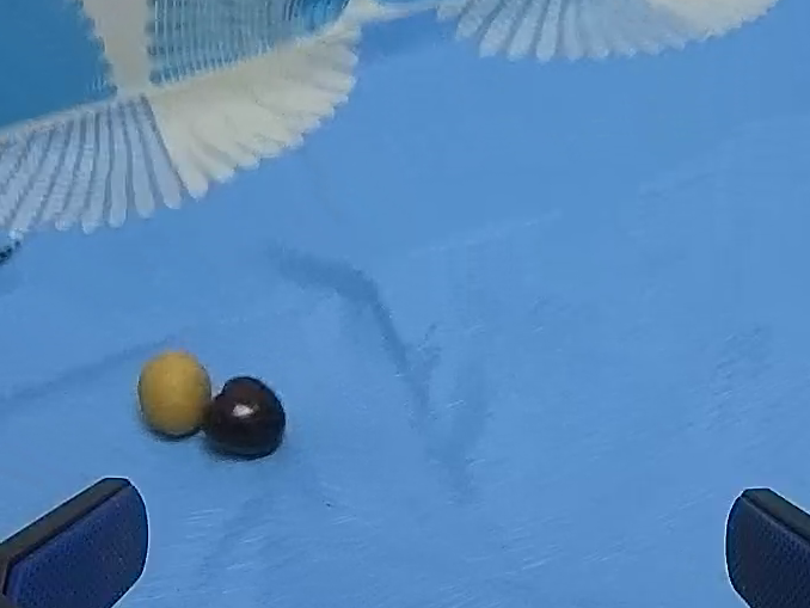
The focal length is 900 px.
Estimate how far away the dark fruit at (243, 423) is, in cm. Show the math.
Physical size ~ 2.6 cm
Edges: (233, 455), (258, 380)
Apparent size = sqrt((258 - 233)**2 + (455 - 380)**2) = 79 px
Depth = focal length * physical size / apparent size = 900 * 2.6 / 79 = 29.6 cm
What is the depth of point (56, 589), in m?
0.10
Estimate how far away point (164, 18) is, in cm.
51.2
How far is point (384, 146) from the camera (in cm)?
42.8
